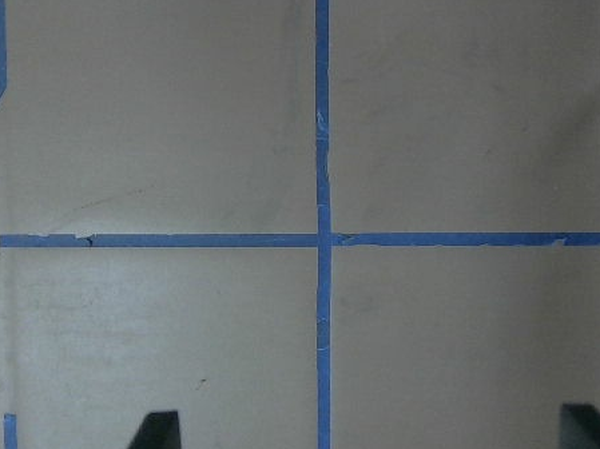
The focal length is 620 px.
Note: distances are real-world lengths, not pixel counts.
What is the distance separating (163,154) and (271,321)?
15.2cm

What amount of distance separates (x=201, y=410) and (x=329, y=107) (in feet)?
0.835

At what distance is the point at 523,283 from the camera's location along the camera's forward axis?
0.471m

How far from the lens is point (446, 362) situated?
48.0 cm

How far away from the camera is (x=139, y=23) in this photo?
0.462 metres

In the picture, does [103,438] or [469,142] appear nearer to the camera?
[469,142]

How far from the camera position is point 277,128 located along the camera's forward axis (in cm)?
46.6

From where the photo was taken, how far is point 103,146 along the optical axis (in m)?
0.474

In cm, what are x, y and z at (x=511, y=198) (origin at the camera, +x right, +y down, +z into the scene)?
(15.9, -2.0, 46.4)

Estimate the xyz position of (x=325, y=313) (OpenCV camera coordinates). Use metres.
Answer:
(0.020, 0.068, 0.480)

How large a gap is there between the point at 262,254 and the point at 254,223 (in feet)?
0.080

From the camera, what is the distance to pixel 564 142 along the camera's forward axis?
0.457 m

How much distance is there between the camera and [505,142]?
459 mm

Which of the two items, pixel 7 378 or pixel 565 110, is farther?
pixel 7 378

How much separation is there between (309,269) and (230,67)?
0.536 feet

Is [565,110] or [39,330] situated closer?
[565,110]

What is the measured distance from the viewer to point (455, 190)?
0.465 metres

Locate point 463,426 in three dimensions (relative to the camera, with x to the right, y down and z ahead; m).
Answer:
(0.126, 0.157, 0.485)

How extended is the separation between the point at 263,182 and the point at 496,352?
22.1 cm

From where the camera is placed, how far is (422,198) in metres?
0.467

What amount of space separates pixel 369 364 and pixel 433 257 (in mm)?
96
